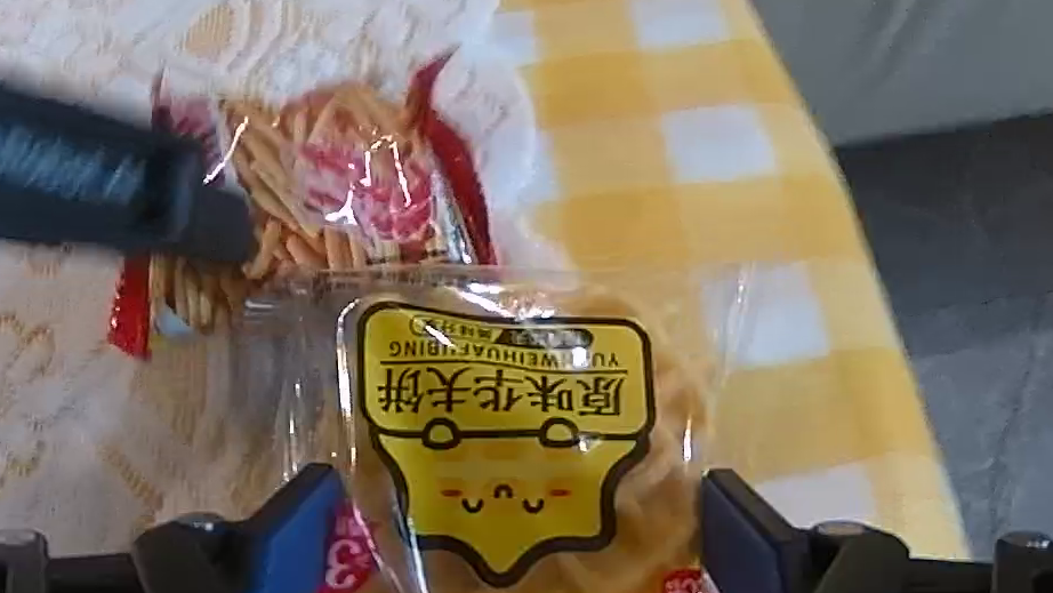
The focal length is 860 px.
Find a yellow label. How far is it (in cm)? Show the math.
Pixel: (507, 431)
Endpoints: (371, 438), (636, 458)
Size in pixels = √((636 − 371)² + (458 − 438)²) = 266 px
Real size ≈ 4.2 cm
Distance = focal length × real size ÷ size in pixels = 860 × 4.2 ÷ 266 = 13.6 cm
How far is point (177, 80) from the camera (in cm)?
27.5
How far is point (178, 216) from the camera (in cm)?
13.4
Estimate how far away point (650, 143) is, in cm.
23.8
